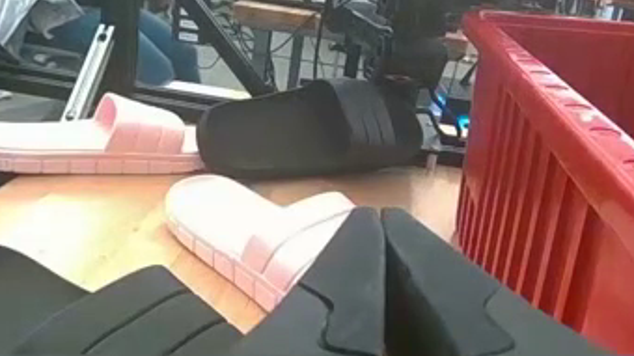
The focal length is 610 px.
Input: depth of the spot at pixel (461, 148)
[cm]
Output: I'd estimate 77.2 cm.
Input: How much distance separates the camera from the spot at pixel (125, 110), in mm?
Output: Around 602 mm.
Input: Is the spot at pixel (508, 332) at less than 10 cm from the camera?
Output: yes
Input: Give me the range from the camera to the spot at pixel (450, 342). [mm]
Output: 68 mm from the camera.
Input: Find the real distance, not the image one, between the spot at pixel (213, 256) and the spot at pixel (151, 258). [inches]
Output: About 1.9 in apart.
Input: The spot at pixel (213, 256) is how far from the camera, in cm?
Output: Depth: 45.6 cm.
